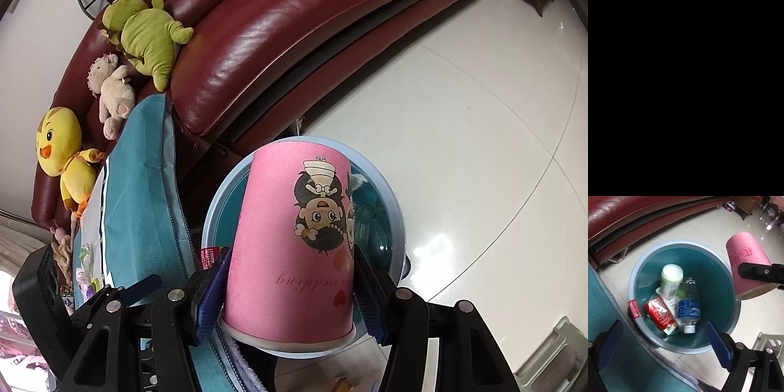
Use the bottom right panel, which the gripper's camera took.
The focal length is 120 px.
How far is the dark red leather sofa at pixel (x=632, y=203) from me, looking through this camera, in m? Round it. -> Around 0.33 m.
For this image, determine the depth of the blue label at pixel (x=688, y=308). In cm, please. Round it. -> About 31 cm from the camera.
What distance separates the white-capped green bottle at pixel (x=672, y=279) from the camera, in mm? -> Approximately 286 mm.
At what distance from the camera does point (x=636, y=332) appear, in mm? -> 159 mm, roughly.
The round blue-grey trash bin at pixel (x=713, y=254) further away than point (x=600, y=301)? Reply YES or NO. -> YES
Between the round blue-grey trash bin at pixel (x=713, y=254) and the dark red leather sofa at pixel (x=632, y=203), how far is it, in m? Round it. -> 0.38 m
